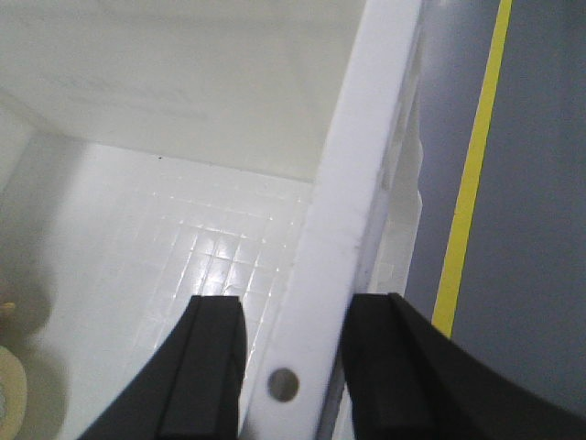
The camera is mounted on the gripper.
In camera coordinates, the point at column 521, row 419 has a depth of 6 centimeters.
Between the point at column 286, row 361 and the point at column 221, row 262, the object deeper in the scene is the point at column 221, row 262.
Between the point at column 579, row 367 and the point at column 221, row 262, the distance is 99 centimeters.
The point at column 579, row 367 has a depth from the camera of 100 centimeters.
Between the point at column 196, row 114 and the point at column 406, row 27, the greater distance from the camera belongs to the point at column 196, row 114.
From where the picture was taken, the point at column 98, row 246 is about 37 centimeters away.
